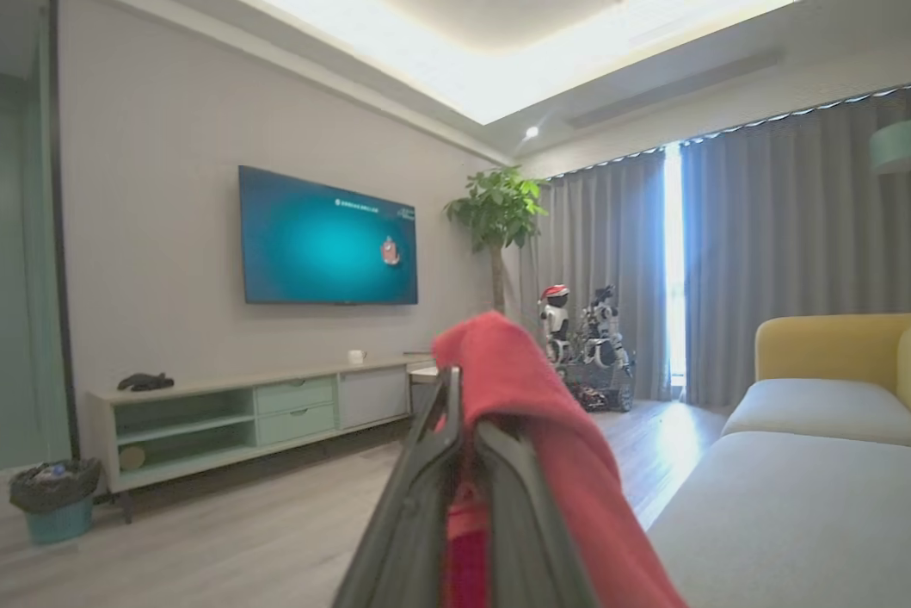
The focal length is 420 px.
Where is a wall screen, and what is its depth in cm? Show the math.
Pixel: (327, 238)
Opposite edges: (327, 303), (329, 186)
Apparent size = √((329 − 327)² + (303 − 186)²) = 117 px
True size ≈ 70.5 cm
Distance = focal length × true size ÷ apparent size = 420 × 70.5 ÷ 117 = 253.1 cm
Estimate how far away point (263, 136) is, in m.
2.33
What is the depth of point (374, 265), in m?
2.81
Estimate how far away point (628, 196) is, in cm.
364.4
